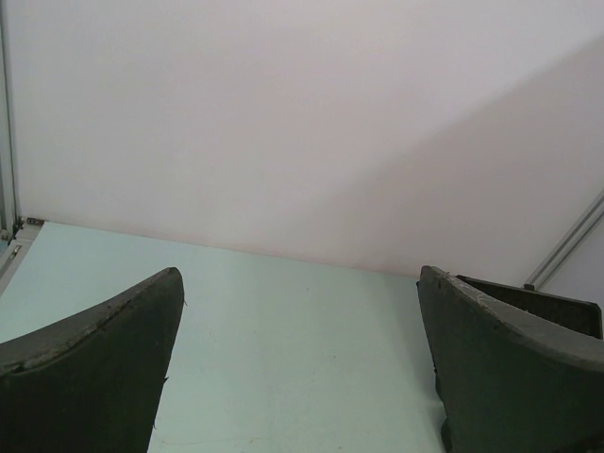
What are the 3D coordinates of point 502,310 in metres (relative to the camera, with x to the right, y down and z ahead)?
(0.050, 0.021, 0.100)

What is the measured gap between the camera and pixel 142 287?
0.119m

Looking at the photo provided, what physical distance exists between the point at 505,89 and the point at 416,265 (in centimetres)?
42.6

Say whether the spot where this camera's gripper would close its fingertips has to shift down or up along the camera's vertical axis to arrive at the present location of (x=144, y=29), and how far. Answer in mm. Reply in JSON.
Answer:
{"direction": "up", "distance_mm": 302}

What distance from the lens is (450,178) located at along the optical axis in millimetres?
821

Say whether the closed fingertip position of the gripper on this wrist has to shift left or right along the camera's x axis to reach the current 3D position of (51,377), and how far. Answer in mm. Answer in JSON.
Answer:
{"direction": "left", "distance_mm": 44}

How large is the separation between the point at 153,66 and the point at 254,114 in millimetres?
170

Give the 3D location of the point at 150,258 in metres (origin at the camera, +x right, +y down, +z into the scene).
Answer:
(-0.280, 0.058, 0.749)

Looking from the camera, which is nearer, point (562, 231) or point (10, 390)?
point (10, 390)

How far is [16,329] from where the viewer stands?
0.557 meters

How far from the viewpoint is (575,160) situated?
2.760 feet

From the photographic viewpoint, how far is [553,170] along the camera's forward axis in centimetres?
84.6

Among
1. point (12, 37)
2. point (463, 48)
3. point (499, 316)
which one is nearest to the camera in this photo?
point (499, 316)

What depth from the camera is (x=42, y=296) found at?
24.15 inches

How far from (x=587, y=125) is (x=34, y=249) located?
1046 mm

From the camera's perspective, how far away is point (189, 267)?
2.493 ft

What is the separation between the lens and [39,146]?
2.181 ft

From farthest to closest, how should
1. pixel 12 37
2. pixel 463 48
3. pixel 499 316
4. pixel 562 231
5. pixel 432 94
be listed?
pixel 562 231 → pixel 432 94 → pixel 463 48 → pixel 12 37 → pixel 499 316

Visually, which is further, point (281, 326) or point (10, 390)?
point (281, 326)

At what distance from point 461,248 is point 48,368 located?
97.5 centimetres

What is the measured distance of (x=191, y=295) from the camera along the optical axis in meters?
0.708

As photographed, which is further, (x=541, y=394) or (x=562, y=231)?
(x=562, y=231)

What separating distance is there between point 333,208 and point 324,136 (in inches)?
6.33

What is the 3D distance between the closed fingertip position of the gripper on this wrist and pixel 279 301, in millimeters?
631

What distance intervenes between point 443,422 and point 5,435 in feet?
2.368

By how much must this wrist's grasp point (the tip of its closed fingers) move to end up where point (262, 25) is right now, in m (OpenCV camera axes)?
(-0.057, -0.316, 0.451)

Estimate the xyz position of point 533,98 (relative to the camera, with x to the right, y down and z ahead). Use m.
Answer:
(0.426, -0.235, 0.737)
